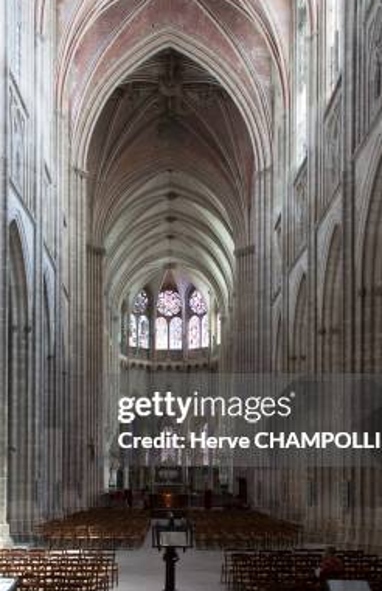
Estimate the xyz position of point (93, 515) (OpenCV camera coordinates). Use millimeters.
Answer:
(-3665, 8285, 37524)

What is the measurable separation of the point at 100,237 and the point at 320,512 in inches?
1318

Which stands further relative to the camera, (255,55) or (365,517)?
(255,55)

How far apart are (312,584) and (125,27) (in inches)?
1388

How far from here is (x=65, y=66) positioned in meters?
40.4

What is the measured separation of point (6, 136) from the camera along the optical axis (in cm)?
2644

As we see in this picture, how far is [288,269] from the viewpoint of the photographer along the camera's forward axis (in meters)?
40.4

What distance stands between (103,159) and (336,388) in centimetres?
3200

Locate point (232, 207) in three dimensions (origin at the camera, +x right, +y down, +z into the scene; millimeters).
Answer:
(2538, -5414, 60753)

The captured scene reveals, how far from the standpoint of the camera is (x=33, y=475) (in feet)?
105

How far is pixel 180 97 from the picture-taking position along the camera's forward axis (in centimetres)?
5322

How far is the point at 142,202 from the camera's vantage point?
66.7 metres

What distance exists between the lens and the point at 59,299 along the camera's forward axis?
4135 centimetres

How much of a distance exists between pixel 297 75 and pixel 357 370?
17.2 metres

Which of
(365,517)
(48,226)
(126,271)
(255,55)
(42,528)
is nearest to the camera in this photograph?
(365,517)

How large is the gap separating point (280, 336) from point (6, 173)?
2093 cm

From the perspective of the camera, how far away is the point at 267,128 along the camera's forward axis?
46170 mm

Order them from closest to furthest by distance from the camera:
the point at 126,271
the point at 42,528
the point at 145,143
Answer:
the point at 42,528 → the point at 145,143 → the point at 126,271

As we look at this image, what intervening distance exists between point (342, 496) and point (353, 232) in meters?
6.94

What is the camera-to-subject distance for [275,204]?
46079 mm

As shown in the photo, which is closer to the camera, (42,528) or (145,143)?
(42,528)

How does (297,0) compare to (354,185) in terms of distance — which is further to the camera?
(297,0)

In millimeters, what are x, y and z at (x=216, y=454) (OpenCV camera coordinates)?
(1890, 11748, 73412)
